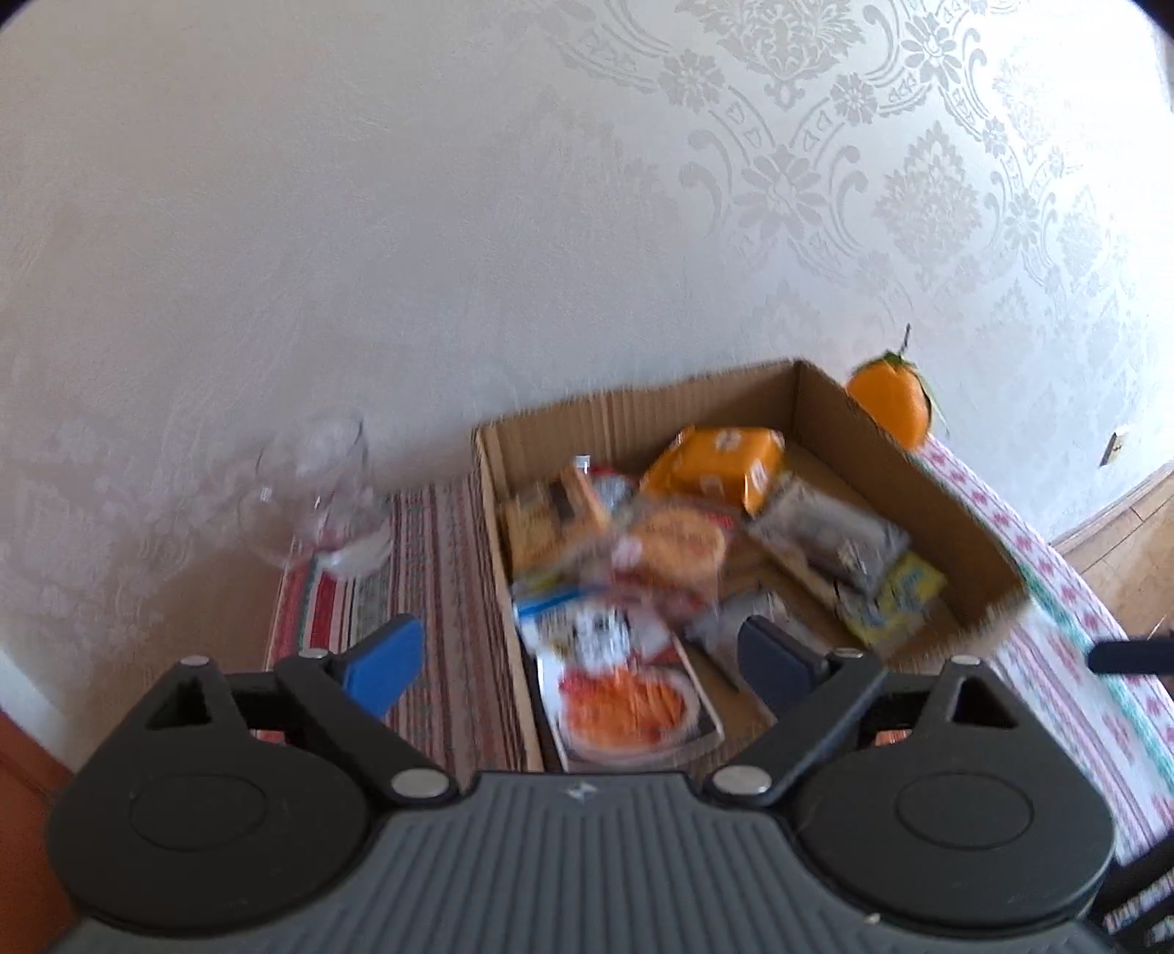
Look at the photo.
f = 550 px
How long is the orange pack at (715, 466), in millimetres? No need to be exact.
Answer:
82 mm
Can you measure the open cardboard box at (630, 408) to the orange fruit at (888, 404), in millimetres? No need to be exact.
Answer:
207 mm
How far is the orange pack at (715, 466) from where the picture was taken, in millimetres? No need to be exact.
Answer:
337 mm
